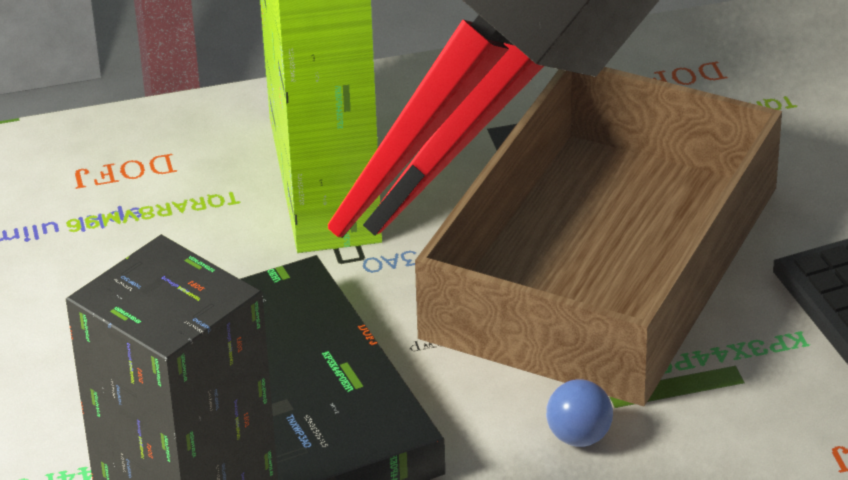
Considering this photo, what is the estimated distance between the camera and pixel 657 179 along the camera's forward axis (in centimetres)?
172.9

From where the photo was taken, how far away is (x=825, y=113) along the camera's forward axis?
178.8 cm

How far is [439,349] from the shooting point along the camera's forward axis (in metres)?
1.605

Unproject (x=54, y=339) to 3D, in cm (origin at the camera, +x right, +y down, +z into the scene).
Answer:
(-23.4, 6.3, 162.2)

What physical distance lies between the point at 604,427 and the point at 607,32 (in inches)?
18.90

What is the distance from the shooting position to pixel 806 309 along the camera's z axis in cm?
161.8

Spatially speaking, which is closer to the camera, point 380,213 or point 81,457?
point 380,213

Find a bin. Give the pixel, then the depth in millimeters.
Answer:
(599, 230), 1688 millimeters

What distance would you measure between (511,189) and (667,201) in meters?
0.108

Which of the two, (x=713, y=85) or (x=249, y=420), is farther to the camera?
(x=713, y=85)

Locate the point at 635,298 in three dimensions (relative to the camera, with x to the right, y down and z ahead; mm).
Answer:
(135, 37, 1634)

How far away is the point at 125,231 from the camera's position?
170.5 centimetres

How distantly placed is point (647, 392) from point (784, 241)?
0.182 m

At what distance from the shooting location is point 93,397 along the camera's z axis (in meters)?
1.337

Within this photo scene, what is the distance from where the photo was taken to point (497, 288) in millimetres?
1556

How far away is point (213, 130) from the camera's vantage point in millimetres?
1791

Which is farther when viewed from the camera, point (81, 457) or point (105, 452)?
point (81, 457)

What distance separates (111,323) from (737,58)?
0.696 m
